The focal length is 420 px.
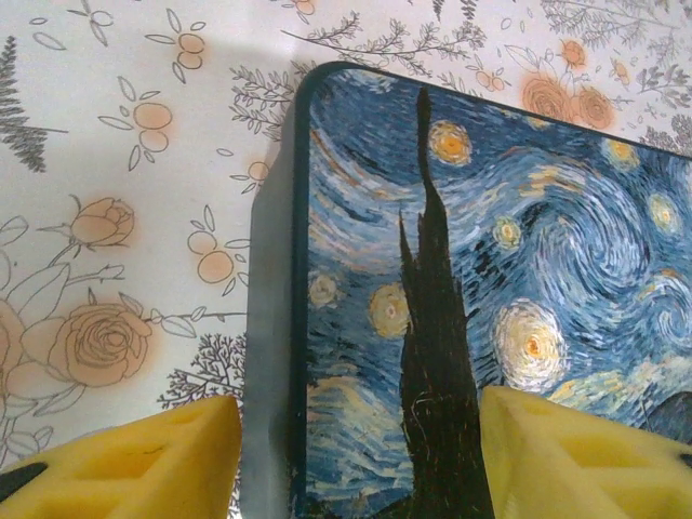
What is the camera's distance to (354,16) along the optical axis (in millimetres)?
205

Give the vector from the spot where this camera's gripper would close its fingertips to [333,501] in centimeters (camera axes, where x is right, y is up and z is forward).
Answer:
(-0.5, -1.0, -1.7)

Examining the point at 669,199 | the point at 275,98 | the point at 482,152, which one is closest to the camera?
the point at 482,152

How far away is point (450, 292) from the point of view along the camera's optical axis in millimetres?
98

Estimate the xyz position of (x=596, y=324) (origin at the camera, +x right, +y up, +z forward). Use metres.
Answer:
(0.067, -0.018, 0.114)

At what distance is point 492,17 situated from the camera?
246mm

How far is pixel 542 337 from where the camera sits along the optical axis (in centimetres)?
10.5

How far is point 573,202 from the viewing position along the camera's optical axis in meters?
0.12

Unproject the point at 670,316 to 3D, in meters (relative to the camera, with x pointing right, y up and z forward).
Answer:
(0.098, -0.017, 0.128)

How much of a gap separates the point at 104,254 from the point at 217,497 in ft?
0.31

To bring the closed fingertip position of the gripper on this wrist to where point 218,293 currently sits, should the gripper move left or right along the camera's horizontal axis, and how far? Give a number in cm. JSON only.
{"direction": "left", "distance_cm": 4.9}

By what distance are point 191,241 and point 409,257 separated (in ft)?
0.29

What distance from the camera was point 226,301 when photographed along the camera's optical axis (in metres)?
0.15

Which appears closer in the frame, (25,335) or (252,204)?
(25,335)

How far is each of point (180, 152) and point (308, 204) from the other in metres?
0.09

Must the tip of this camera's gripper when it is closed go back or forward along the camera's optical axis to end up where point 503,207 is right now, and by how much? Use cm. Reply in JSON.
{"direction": "forward", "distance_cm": 1.9}

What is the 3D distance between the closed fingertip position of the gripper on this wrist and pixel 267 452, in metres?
0.02

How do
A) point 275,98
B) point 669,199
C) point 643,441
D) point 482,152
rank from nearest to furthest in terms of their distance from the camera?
point 643,441 < point 482,152 < point 669,199 < point 275,98

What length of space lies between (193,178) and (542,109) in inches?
7.90

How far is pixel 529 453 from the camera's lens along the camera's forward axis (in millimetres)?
68

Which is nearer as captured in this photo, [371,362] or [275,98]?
[371,362]

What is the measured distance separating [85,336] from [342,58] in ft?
0.51

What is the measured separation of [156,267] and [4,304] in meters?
0.04

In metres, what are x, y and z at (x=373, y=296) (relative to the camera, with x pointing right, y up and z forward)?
(0.005, -0.008, 0.090)

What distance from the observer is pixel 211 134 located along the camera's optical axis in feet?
0.54

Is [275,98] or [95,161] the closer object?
[95,161]

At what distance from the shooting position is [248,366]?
0.14m
